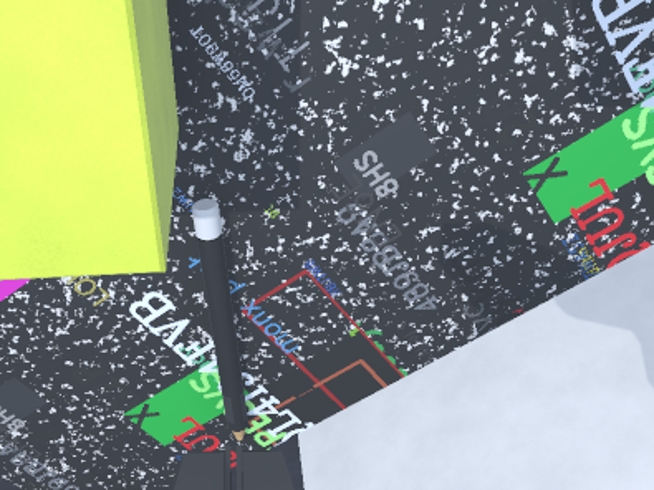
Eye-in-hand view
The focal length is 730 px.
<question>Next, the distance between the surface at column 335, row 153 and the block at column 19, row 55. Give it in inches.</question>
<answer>5.8 inches</answer>
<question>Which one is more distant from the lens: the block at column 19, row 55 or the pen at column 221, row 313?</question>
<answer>the pen</answer>
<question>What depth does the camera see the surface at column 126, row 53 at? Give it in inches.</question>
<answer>6.3 inches</answer>
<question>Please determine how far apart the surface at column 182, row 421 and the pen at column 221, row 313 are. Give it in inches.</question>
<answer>3.2 inches</answer>
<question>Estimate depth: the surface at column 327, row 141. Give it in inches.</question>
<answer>11.1 inches</answer>
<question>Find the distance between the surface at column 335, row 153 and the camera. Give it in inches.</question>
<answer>11.3 inches</answer>
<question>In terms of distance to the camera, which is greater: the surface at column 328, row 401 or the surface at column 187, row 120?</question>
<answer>the surface at column 328, row 401</answer>
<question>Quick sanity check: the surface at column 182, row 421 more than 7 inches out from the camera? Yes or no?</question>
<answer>yes</answer>
